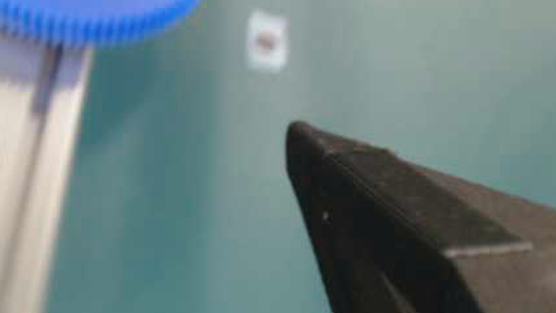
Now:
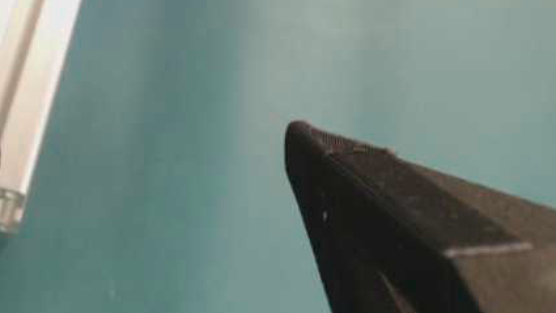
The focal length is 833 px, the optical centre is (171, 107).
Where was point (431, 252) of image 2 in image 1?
on the gripper
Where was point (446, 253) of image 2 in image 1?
on the gripper
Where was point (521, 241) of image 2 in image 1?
on the gripper
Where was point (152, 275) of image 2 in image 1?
out of view
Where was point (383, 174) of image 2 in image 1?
on the gripper
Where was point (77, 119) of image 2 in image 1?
[66, 303]
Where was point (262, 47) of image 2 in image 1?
[225, 211]
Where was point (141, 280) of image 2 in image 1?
out of view
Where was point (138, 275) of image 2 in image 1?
out of view
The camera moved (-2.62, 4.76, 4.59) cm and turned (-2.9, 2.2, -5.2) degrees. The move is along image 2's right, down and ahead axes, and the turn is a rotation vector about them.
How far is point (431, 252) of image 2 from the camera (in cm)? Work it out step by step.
Same point in image 1: it moves with the camera, so can't triangulate
Estimated depth ≈ 9.5 cm
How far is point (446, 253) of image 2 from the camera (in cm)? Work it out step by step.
Same point in image 1: it moves with the camera, so can't triangulate
Estimated depth ≈ 9.3 cm
